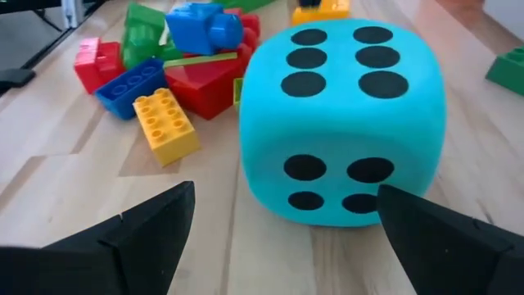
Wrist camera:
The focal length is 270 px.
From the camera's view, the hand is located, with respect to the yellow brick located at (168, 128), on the right.
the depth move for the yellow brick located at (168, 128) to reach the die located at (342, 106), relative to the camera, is closer
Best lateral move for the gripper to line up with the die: right.
